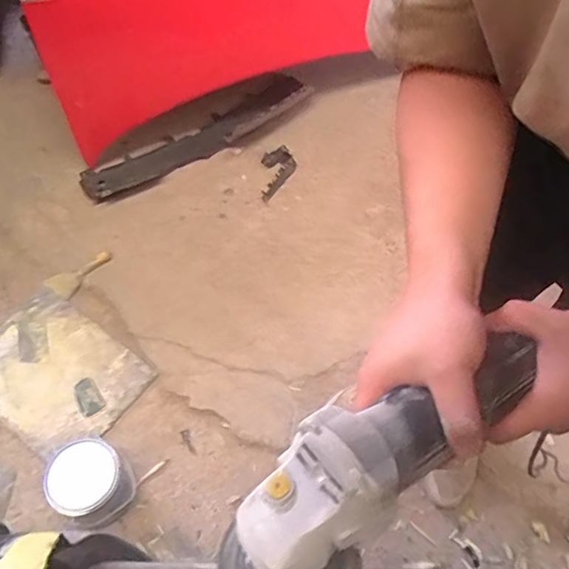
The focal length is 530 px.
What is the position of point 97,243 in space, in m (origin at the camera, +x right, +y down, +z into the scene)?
(-0.572, -0.125, 1.607)

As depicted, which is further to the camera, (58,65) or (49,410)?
(58,65)

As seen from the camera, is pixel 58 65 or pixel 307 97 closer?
pixel 58 65

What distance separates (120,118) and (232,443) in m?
1.25

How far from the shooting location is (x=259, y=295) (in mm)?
1518

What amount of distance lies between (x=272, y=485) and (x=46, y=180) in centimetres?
167.7

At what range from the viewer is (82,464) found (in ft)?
3.67

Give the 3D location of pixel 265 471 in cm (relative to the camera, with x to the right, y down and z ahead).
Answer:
(-4.9, 48.7, 137.4)

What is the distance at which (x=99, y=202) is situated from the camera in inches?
65.82

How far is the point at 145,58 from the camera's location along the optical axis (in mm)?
1913

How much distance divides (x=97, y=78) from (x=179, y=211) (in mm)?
548

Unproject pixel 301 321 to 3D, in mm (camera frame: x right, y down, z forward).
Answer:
(47, 103, 1477)

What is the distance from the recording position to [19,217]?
1.66m

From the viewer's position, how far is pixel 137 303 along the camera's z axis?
5.010 feet

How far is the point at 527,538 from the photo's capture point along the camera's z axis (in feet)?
3.95

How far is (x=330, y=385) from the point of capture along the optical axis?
1374 millimetres

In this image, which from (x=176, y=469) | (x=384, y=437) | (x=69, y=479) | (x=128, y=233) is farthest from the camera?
(x=128, y=233)

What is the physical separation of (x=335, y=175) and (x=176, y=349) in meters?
0.83

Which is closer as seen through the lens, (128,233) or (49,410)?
(49,410)

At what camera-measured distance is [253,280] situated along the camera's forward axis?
5.078 ft

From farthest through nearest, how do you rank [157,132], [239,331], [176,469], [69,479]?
[157,132], [239,331], [176,469], [69,479]

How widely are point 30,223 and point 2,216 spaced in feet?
0.34

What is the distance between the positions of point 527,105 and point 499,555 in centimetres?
115.1
